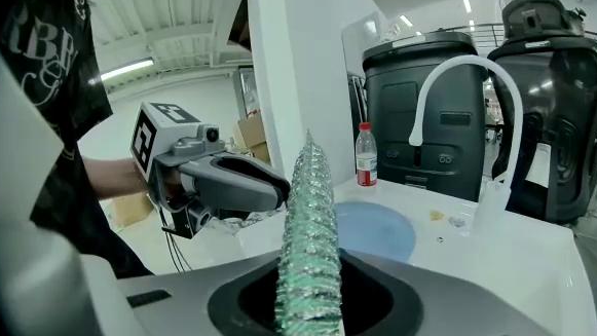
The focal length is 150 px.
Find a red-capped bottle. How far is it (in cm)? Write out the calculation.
Location: (366, 156)
Opposite edges: (366, 121), (366, 186)
Span in the image = 186 − 121 = 65 px
True span ≈ 19.8 cm
Distance from the camera = focal length × true span / span in the image = 150 × 19.8 / 65 = 45.7 cm
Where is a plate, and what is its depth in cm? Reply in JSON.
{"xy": [376, 230], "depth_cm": 36.2}
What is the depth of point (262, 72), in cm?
119.3
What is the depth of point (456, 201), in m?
0.338
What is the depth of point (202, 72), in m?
2.612
